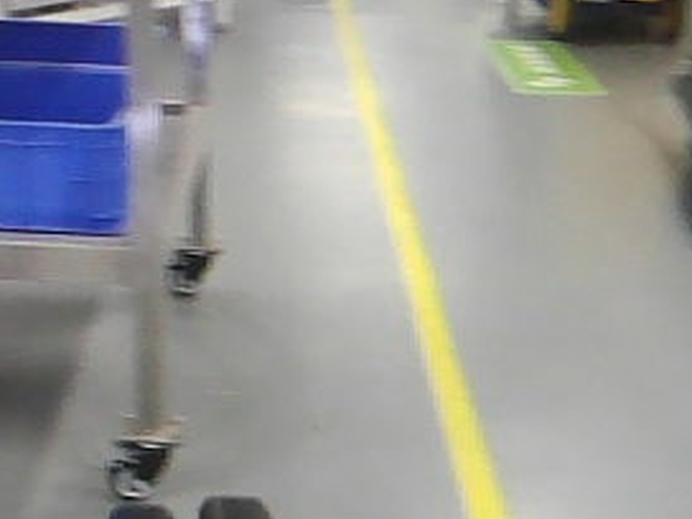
**Which has the larger distance to the camera, the spot at x=382, y=186 or the spot at x=204, y=446?
[A] the spot at x=382, y=186
[B] the spot at x=204, y=446**
[A] the spot at x=382, y=186

**What distance separates the spot at x=477, y=477 from the camera?
[A] 0.82 m
[B] 1.27 m
[C] 1.96 m**
[C] 1.96 m

**So how far away from us is the spot at x=433, y=349 in this picture?
[A] 1.50 m
[B] 2.36 m**
[B] 2.36 m

**is the spot at x=286, y=304 nearer to camera compared to the spot at x=24, y=52
[A] No
[B] Yes**
[A] No

**Distance of the spot at x=286, y=304 relative to the spot at x=204, y=446?
[A] 0.58 m
[B] 0.16 m
[C] 1.10 m
[D] 0.30 m**
[A] 0.58 m

**please estimate depth for the spot at x=202, y=390
[A] 4.10 m
[B] 14.96 m
[C] 2.14 m
[D] 7.83 m**
[C] 2.14 m

